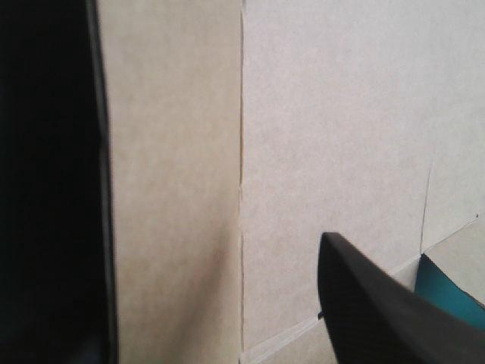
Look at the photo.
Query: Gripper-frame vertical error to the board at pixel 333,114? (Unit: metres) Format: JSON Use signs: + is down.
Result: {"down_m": -0.025}
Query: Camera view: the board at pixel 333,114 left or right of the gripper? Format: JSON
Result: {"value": "right"}
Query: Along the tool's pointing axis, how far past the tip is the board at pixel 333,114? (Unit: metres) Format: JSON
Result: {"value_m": 0.099}
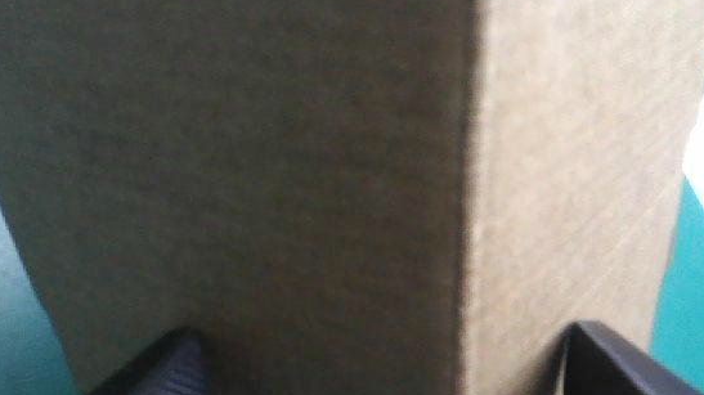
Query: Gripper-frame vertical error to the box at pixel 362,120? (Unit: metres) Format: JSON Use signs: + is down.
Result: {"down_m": -0.054}
